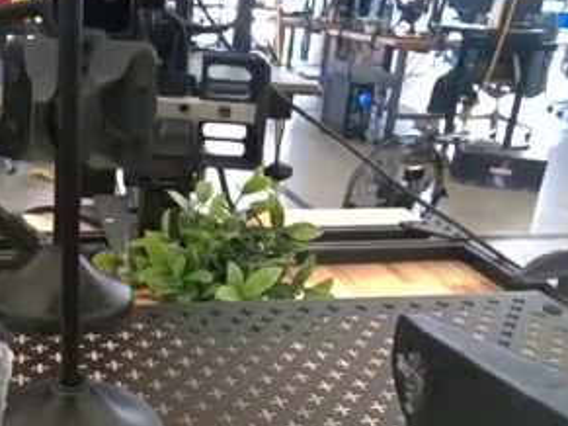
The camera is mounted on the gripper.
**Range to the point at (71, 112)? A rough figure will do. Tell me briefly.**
Roughly 19 centimetres.

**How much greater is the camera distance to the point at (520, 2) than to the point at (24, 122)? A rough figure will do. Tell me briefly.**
By about 407 centimetres.

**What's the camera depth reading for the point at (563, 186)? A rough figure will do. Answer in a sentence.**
It's about 449 centimetres away.

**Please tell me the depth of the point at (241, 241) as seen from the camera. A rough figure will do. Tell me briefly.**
Roughly 45 centimetres from the viewpoint.

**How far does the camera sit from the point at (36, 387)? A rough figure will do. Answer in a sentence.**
That's 22 centimetres.

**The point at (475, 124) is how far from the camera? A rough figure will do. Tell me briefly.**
Depth: 488 centimetres.

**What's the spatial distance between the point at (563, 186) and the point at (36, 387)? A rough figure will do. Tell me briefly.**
Best guess: 464 centimetres.

